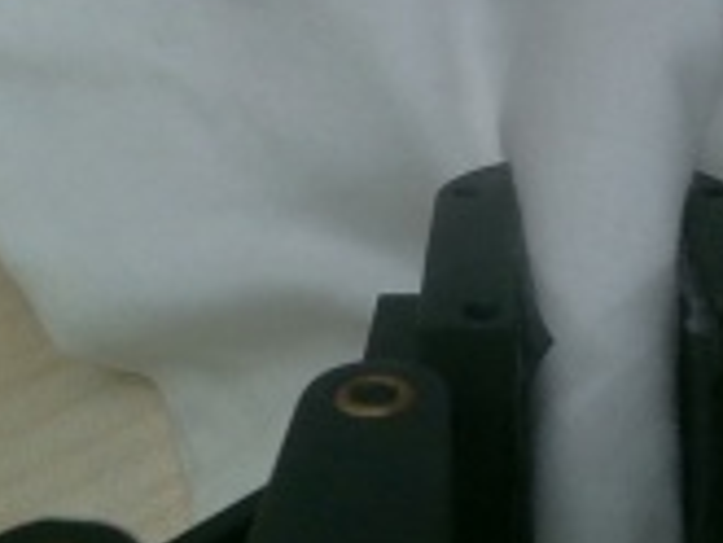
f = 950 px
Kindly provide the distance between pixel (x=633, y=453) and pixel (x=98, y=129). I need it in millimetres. 97 millimetres
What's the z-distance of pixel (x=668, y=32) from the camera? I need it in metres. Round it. 0.10 metres
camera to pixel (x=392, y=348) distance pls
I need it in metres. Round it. 0.08 metres
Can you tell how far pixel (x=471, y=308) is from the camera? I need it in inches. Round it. 3 inches
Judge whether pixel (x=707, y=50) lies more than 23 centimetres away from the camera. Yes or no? No
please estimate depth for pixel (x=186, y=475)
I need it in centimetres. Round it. 13 centimetres
